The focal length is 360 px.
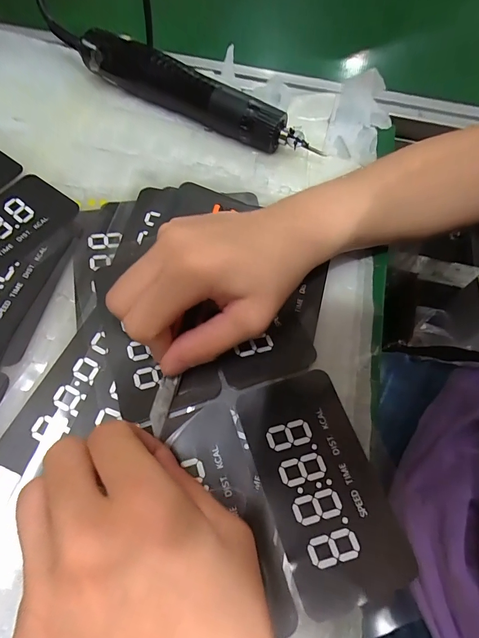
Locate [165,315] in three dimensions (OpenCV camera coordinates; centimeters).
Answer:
(-3.7, -0.2, 17.6)

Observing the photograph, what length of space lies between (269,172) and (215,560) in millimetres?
270

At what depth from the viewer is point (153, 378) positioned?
214 millimetres

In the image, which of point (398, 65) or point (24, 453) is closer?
point (24, 453)

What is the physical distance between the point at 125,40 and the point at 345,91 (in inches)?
8.08

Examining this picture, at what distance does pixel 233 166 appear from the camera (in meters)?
0.294

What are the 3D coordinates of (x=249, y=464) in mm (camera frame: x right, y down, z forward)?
(5, 80, 196)

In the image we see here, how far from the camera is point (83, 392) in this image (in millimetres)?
209

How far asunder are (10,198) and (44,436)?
0.587 ft

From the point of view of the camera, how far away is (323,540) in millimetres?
179

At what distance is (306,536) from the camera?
180 millimetres

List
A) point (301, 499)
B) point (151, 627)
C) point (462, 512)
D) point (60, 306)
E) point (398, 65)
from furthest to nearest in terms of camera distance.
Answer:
point (398, 65) → point (462, 512) → point (60, 306) → point (301, 499) → point (151, 627)

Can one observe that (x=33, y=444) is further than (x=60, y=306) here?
No

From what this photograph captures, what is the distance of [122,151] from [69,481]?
257 millimetres

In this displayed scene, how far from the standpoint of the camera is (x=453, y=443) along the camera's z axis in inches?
13.10

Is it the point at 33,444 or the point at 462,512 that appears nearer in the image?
the point at 33,444

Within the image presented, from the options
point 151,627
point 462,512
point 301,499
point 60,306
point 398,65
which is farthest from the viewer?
point 398,65

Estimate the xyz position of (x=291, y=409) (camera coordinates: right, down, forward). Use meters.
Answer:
(0.030, 0.053, 0.208)

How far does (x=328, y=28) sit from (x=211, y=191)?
249 millimetres

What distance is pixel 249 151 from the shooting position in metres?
0.304

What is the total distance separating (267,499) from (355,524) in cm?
4.6

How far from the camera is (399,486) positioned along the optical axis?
1.172 ft

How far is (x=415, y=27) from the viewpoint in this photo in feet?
1.233
